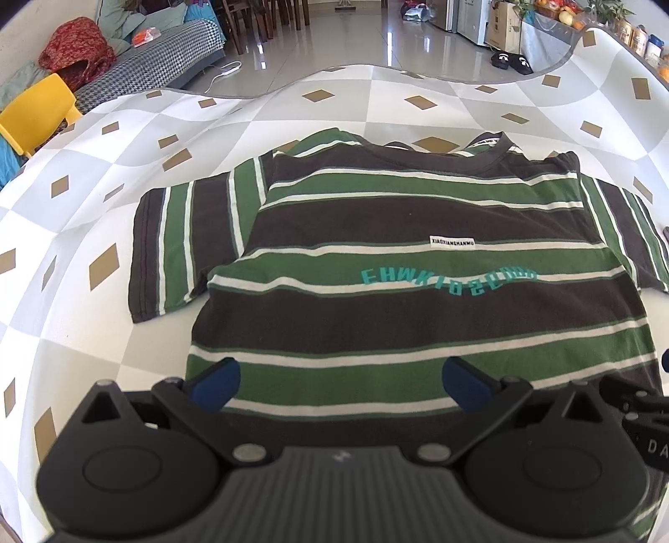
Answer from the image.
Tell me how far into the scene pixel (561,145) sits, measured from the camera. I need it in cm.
Approximately 33.3 centimeters

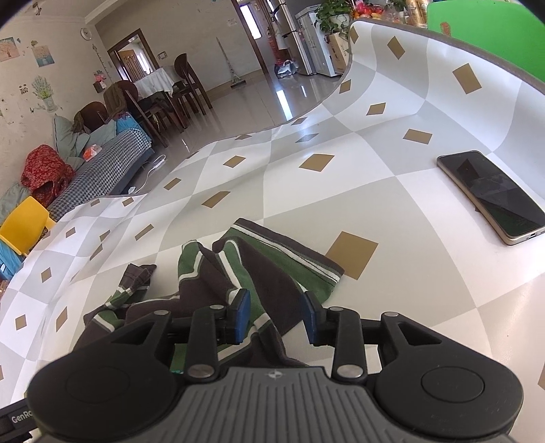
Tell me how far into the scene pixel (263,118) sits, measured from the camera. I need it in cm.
Approximately 185.2 centimeters

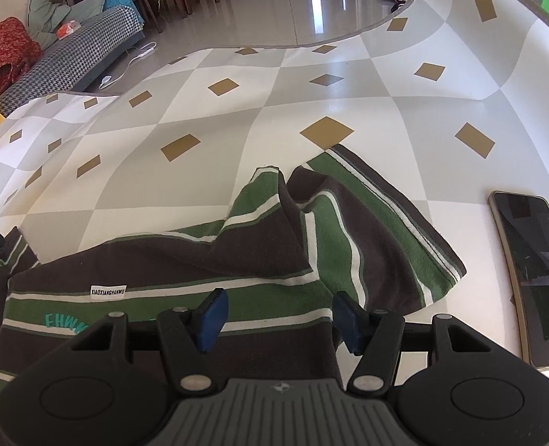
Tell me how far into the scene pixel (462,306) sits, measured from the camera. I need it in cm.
Approximately 17.1 centimeters

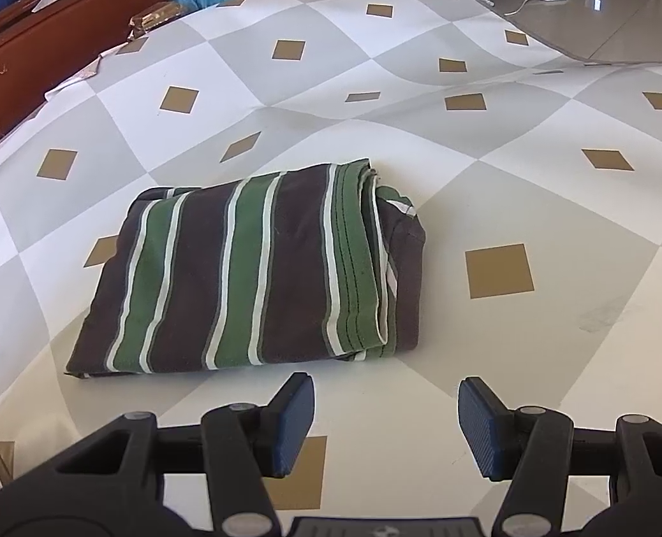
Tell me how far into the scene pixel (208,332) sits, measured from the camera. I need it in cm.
Approximately 29.5 centimeters

